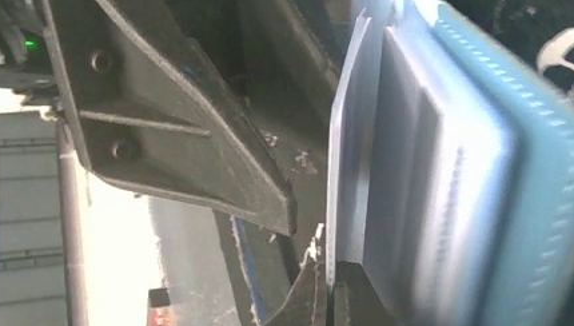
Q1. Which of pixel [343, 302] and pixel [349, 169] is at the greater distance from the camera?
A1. Pixel [349, 169]

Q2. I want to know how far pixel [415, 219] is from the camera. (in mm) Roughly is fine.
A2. Roughly 112 millimetres

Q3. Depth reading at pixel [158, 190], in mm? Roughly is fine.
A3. Roughly 188 millimetres

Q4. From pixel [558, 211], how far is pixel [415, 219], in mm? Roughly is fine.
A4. Roughly 32 millimetres

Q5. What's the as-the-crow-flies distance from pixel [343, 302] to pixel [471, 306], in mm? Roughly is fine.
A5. Roughly 24 millimetres

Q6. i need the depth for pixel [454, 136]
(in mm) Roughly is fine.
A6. Roughly 97 millimetres

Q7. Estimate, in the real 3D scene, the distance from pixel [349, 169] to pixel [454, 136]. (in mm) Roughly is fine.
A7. Roughly 36 millimetres

